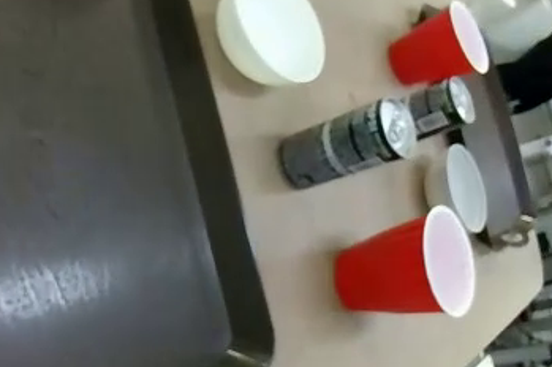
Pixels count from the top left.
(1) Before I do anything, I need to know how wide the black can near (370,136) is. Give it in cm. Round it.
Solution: 5 centimeters
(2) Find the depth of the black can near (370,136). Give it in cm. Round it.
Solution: 43 centimeters
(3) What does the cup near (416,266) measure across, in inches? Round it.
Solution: 3 inches
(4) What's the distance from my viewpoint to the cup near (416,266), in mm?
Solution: 453 millimeters
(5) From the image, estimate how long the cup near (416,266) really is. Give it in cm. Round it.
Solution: 13 centimeters
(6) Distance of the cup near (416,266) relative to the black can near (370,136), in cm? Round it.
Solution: 11 centimeters
